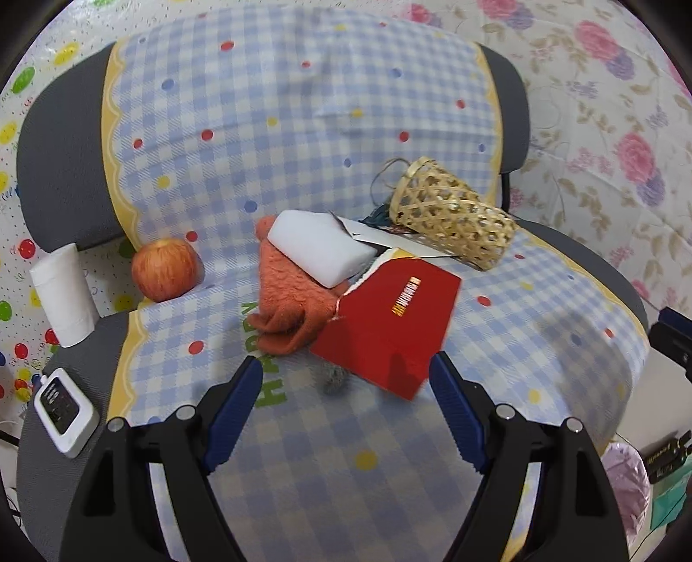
### Let me check the distance from the spot at pixel (x=286, y=244) to the spot at pixel (x=332, y=135). In mm, please.
About 172 mm

### Let me check the distance from the orange fuzzy cloth at (x=286, y=298) to the white foam block at (x=320, y=247). In mm, please.
About 49 mm

### Let me check the distance from the spot at pixel (x=169, y=160) to the spot at pixel (x=237, y=364). In mm, please.
About 224 mm

